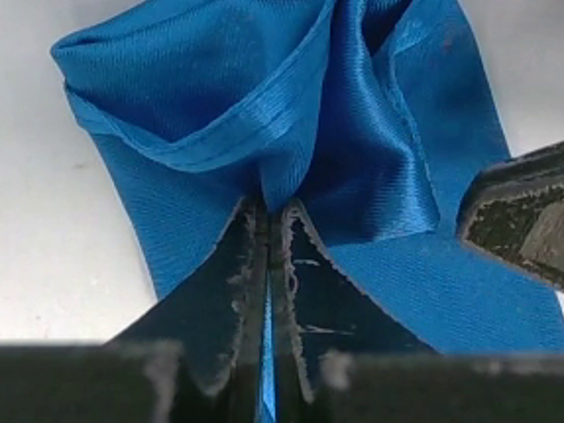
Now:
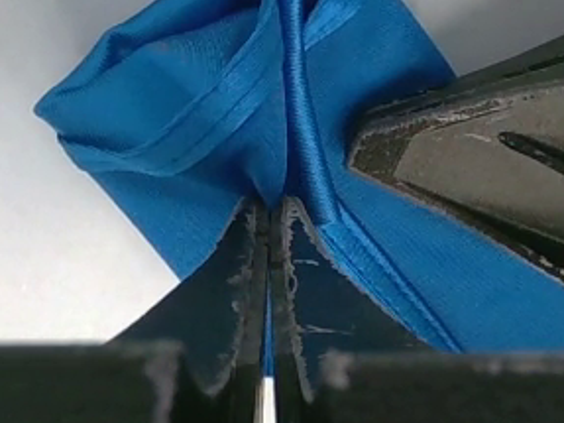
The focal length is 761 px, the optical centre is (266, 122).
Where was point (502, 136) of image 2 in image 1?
moved
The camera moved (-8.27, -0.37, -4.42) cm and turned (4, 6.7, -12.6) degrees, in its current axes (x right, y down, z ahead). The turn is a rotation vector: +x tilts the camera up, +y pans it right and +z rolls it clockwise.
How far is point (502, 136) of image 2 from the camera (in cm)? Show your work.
In image 1: it moved, so can't triangulate
Depth ≈ 16.5 cm
